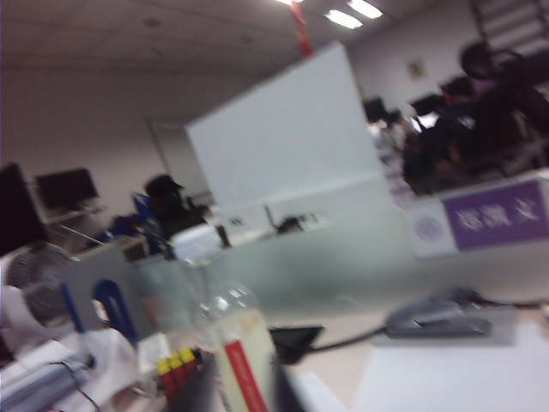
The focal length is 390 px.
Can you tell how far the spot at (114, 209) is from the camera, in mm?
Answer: 4699 millimeters
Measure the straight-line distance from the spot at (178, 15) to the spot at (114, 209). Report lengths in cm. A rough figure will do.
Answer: 237 centimeters
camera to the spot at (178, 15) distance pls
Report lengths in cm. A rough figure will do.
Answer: 439 centimeters
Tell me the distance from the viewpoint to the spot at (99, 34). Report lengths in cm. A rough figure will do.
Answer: 425 centimeters
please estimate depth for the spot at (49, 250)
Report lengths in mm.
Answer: 1064 millimeters
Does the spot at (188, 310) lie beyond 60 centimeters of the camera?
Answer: yes
